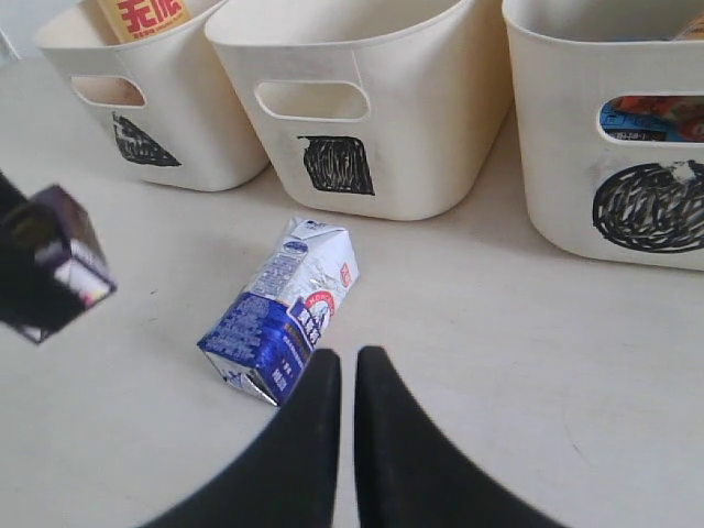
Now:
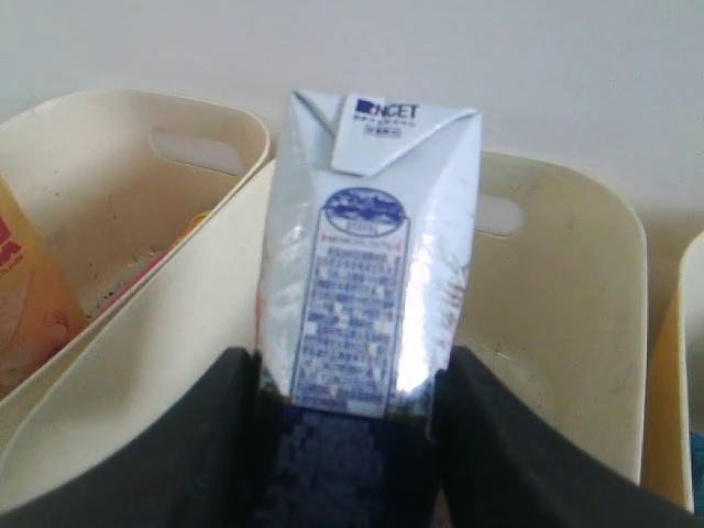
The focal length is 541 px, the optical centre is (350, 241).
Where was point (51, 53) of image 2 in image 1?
out of view
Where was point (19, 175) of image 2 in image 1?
out of view
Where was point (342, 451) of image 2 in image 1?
on the gripper
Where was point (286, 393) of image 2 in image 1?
moved
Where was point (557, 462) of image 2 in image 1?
on the gripper
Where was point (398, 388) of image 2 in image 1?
moved
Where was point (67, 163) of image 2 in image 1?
out of view
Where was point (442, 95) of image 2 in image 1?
out of view
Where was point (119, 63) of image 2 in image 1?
out of view
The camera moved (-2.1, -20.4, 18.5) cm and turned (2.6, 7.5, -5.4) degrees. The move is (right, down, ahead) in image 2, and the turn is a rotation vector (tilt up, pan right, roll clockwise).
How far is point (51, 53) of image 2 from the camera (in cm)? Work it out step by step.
Same point in image 1: out of view, so can't triangulate
Depth by eye ≈ 39.1 cm
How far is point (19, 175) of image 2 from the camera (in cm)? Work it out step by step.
Same point in image 1: out of view, so can't triangulate
Depth by eye ≈ 34.9 cm
